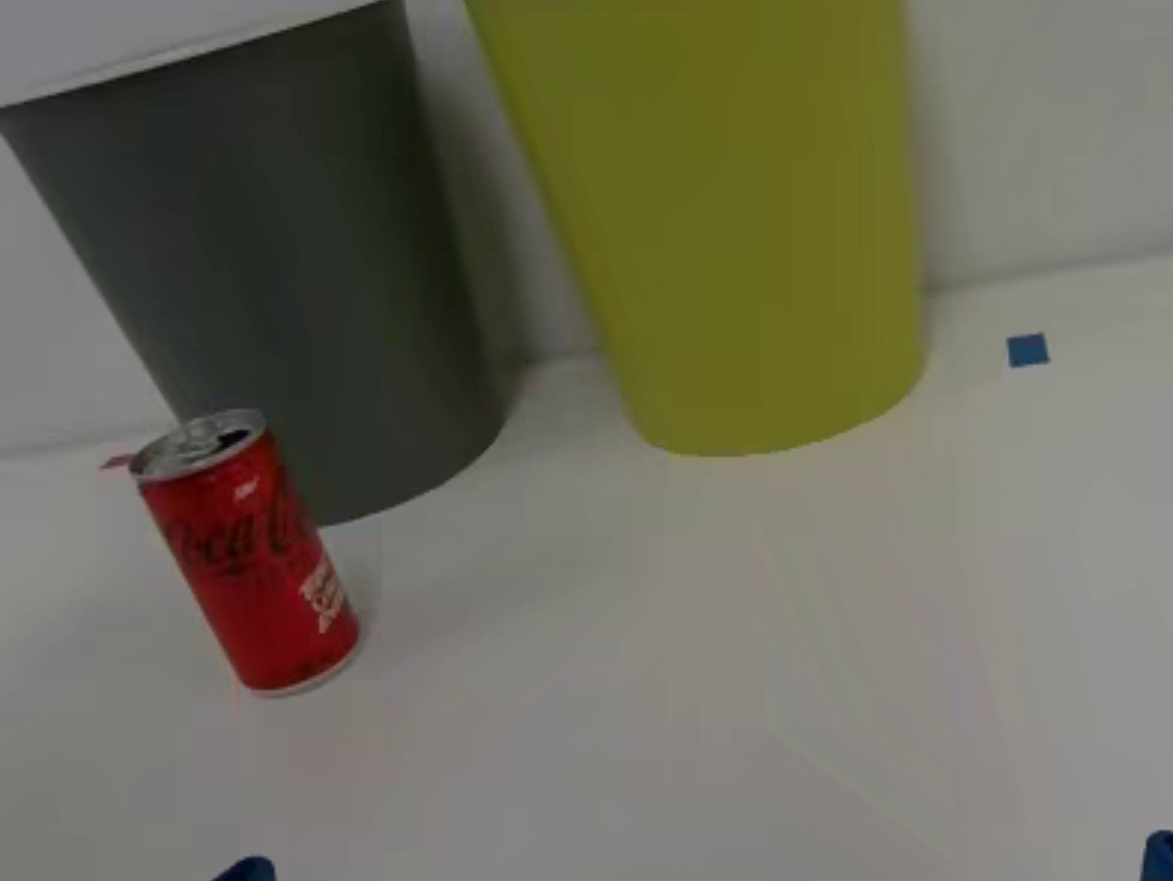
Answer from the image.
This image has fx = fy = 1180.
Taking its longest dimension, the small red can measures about 0.11m.
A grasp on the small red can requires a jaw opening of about 0.05m.
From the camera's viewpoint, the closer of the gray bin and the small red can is the small red can.
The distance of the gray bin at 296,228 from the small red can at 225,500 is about 0.16m.
